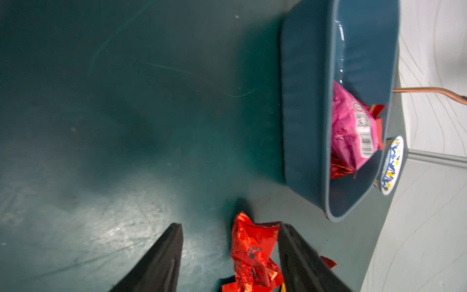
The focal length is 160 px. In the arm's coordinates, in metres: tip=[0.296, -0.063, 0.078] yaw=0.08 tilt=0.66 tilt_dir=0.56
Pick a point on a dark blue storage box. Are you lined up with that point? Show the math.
Dark blue storage box: at (302, 101)
Spot straight below the gripper: (190, 189)
Offset right in the picture ≈ 0.104 m
Offset up in the picture ≈ 0.074 m
Picture right, in the arm's axes = (cos(yaw), sin(yaw)) = (cos(0.08), sin(0.08)) = (0.997, 0.080)
Picture up, in the arm's axes = (-sin(yaw), cos(yaw)) = (-0.080, 0.997)
Move = offset right × picture right + offset up × picture up = 0.104 × (0.997, 0.080) + 0.074 × (-0.080, 0.997) = (0.098, 0.082) m
Target = tip + move = (0.296, -0.063) + (0.098, 0.082) = (0.394, 0.019) m
Distance to move = √(0.098² + 0.082²) = 0.128 m
Lined up (within 0.02 m)? 0.128 ≥ 0.02, so no
